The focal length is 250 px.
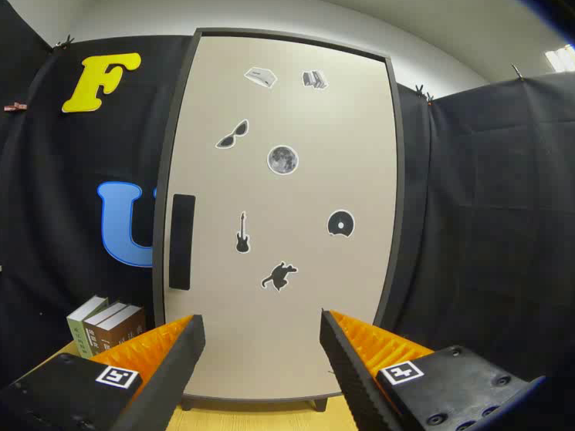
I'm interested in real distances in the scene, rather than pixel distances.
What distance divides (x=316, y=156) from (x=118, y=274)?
2.510 ft

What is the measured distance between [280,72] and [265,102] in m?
0.075

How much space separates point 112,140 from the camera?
26.79 inches

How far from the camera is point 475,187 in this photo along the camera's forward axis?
87.4 cm

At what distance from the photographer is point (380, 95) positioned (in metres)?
0.385

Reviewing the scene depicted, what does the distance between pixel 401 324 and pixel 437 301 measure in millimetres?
257

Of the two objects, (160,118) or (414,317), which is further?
(414,317)

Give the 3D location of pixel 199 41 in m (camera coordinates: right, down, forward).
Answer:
(-0.147, -0.358, 0.328)

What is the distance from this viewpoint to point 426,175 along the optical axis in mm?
1113

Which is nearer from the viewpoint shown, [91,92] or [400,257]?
[91,92]

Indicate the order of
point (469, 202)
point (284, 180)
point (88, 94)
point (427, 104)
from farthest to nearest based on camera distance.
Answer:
1. point (427, 104)
2. point (469, 202)
3. point (88, 94)
4. point (284, 180)

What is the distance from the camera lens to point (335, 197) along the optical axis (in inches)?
14.56

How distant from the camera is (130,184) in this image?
0.706 metres

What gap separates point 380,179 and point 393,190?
0.106ft

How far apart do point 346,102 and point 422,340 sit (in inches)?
48.47

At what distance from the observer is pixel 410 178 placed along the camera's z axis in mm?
1088

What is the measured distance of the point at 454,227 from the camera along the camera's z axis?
3.153 feet

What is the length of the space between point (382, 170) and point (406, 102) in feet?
3.371

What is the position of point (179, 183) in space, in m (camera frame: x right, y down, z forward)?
(-0.149, -0.051, 0.326)

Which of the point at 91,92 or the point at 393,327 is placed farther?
the point at 393,327

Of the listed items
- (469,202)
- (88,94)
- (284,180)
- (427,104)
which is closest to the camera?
(284,180)

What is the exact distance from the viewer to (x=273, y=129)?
350 mm

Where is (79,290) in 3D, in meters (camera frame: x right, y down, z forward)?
(-0.725, 0.319, 0.638)
